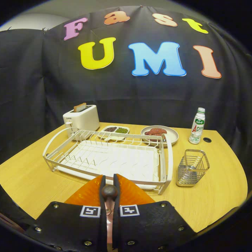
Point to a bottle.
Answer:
[197, 126]

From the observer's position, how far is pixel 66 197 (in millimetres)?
236

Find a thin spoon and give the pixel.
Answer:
(109,192)

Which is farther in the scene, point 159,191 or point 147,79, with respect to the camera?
point 147,79

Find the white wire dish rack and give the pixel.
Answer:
(107, 157)

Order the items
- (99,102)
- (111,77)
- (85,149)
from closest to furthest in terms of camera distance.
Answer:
(85,149)
(111,77)
(99,102)

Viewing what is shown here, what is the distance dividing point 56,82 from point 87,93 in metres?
0.322

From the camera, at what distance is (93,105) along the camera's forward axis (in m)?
0.686

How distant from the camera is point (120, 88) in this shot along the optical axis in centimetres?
73.1

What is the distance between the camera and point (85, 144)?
0.521 metres

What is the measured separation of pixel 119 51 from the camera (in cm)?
62.1

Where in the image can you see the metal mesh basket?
(192, 167)

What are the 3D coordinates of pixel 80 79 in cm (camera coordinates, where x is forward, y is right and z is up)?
(75.2, -33.1, 40.8)

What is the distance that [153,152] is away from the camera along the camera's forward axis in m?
0.462

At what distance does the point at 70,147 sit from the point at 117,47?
785 millimetres

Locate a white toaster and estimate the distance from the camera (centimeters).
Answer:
(82,118), 54.1 centimeters

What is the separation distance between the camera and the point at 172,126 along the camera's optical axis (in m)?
0.740

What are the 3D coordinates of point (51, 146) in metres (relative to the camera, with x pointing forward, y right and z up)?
(0.506, -0.392, -0.123)

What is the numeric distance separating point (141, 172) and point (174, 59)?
73.8 centimetres

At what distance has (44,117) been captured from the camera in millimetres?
870

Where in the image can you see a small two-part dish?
[115, 130]

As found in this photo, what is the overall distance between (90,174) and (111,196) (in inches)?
8.98

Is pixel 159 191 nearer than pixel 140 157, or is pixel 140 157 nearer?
pixel 159 191
